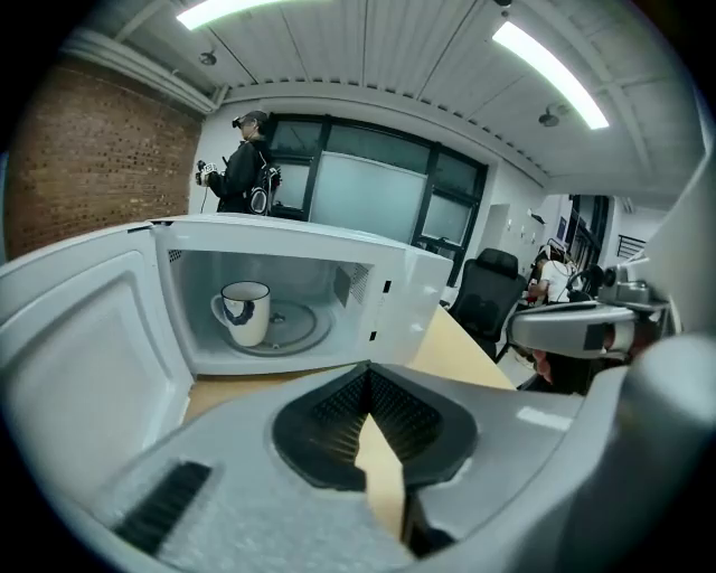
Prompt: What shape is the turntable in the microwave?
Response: The turntable is round.

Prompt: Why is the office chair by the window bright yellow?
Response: The office chair isn't yellow; it is black.

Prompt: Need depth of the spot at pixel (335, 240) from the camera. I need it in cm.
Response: Around 20.9 centimetres.

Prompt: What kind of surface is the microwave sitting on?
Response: It is sitting on a light tan, wood-coloured tabletop.

